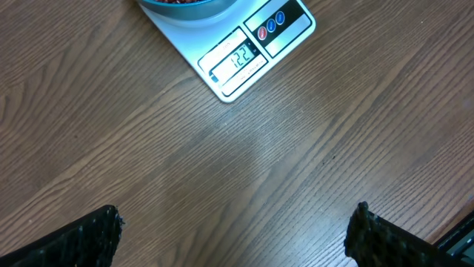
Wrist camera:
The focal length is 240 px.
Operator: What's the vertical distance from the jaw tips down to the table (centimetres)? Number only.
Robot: 20.8
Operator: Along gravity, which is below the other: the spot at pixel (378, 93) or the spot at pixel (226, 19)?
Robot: spot at pixel (378, 93)
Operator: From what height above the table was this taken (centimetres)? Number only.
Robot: 30.4
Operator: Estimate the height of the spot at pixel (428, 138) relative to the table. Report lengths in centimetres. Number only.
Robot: 0.0
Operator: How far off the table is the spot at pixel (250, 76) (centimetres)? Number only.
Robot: 1.6
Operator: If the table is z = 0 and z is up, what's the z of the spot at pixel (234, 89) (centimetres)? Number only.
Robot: 1.6
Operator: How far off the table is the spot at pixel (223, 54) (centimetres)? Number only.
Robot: 2.0
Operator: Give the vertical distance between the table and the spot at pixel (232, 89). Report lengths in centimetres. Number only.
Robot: 1.6
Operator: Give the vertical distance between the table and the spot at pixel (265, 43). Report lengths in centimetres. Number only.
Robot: 1.8
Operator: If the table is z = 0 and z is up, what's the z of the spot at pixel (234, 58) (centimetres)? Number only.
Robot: 1.9
